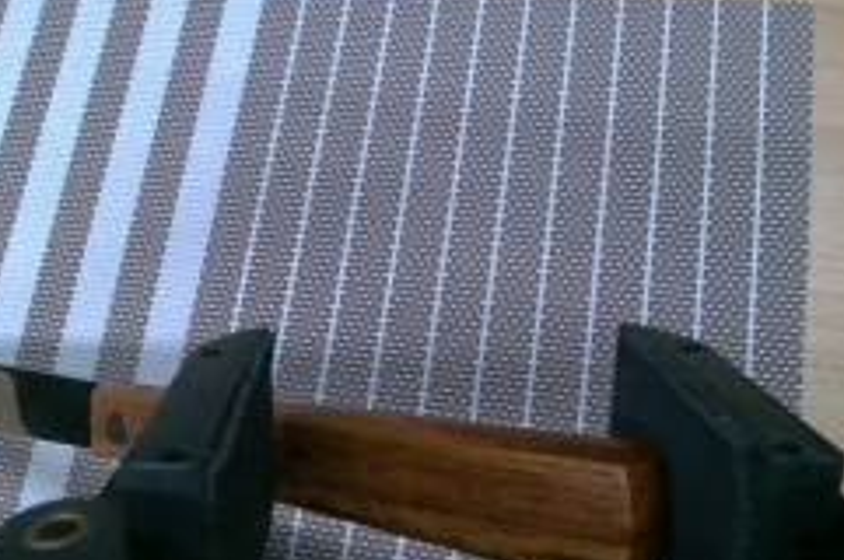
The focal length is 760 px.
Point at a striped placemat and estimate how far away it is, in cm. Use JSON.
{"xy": [96, 162], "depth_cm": 21.3}
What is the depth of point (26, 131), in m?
0.218
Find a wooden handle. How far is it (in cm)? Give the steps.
Position in the image: (537, 498)
Edge pixels: (461, 548), (475, 426)
Size in pixels = √((475 − 461)² + (548 − 426)²) = 123 px
Real size ≈ 1.5 cm
Distance = focal length × real size / size in pixels = 760 × 1.5 / 123 = 9.3 cm
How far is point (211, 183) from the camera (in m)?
0.208
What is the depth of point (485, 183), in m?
0.200
